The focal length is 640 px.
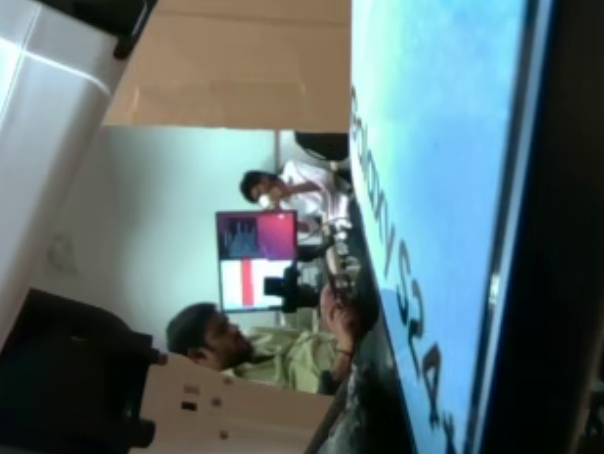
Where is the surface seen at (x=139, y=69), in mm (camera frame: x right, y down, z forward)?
(-216, -216, 905)

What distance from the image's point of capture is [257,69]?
0.898 m

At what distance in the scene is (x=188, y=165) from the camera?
4266 millimetres

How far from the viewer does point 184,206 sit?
4.344 m

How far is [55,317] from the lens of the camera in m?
0.341

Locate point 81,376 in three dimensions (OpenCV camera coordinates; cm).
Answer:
(-10.0, 6.9, 32.5)

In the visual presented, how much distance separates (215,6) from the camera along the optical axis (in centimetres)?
86.0

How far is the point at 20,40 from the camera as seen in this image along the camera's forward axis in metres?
0.214

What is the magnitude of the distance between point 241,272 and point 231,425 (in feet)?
12.713

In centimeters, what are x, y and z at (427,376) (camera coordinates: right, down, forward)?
(1.4, 1.7, 7.1)

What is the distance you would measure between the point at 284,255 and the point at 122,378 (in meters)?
3.826

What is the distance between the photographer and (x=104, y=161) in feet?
14.112

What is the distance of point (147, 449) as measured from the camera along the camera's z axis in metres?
0.327

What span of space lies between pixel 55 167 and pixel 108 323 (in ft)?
0.448

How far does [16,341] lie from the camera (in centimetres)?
32.2

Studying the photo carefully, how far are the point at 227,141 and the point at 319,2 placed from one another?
3.399m
